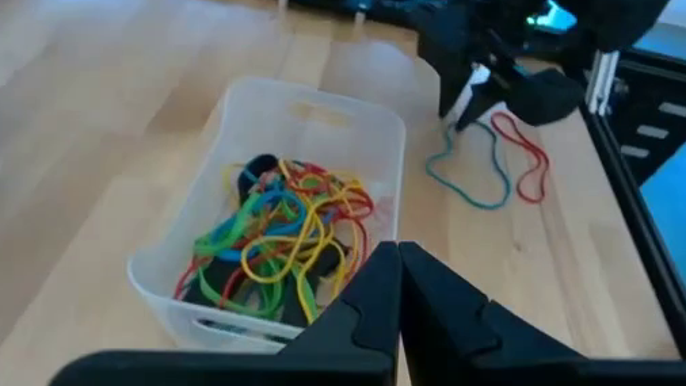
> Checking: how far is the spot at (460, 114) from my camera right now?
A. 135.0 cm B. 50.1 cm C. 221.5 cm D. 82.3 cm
B. 50.1 cm
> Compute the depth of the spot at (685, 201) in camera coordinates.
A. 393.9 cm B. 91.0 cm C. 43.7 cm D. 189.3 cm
D. 189.3 cm
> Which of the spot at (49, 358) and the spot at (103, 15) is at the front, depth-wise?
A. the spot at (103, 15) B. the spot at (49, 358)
B. the spot at (49, 358)
